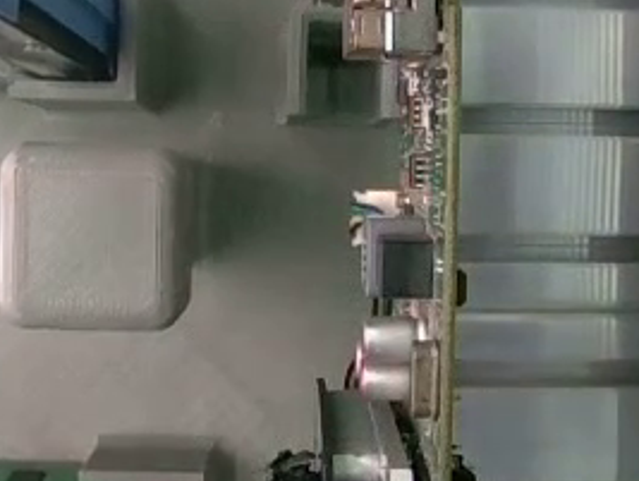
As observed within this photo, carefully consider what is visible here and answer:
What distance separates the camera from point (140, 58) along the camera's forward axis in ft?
0.810

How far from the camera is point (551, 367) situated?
0.298 meters

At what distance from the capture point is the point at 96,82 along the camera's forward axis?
0.245 metres

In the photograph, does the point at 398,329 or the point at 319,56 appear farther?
the point at 319,56

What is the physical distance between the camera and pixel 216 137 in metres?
0.284

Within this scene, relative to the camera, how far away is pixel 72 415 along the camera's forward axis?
0.950 ft

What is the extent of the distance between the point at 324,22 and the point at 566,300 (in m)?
0.119

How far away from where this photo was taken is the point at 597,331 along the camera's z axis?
29.8 centimetres

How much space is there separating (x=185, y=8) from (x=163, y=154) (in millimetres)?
145

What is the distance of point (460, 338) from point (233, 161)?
9.0 cm

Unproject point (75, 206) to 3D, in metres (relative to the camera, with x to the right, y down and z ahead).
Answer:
(-0.037, -0.005, 0.145)

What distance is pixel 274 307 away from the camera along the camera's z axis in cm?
28.9

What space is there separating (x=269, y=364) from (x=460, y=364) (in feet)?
0.198

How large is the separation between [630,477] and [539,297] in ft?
0.213

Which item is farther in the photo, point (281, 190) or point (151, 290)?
point (281, 190)

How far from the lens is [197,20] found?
0.281m

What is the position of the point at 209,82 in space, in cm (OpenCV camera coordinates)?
(-3.3, -4.8, 28.3)

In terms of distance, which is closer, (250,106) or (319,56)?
(319,56)

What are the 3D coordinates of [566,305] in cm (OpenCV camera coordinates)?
(7.8, 2.0, 29.7)

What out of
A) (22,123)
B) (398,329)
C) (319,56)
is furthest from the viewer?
(22,123)

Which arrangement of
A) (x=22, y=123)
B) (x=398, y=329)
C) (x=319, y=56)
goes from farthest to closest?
1. (x=22, y=123)
2. (x=319, y=56)
3. (x=398, y=329)

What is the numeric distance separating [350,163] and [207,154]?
0.043 metres

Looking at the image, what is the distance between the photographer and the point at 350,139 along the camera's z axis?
0.937 ft
